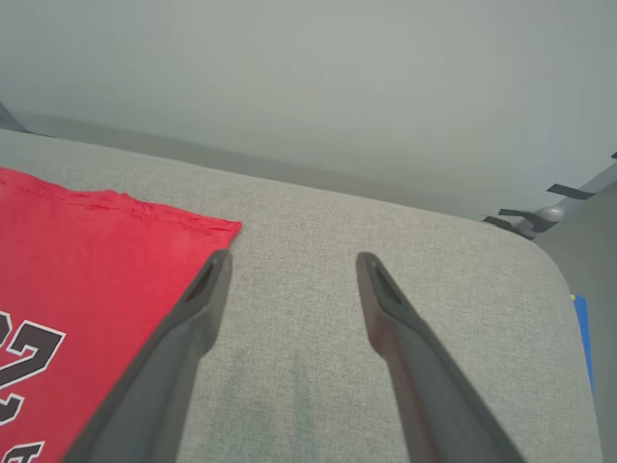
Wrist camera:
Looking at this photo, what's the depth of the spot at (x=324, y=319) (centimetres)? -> 30.2 centimetres.
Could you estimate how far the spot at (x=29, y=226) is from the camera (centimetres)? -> 30.6 centimetres.
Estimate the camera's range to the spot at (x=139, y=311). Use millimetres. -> 277 millimetres.
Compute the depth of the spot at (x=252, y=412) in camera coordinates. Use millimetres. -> 253 millimetres.
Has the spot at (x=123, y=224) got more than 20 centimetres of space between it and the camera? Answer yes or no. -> Yes.
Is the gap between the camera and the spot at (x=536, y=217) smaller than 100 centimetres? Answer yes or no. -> Yes.
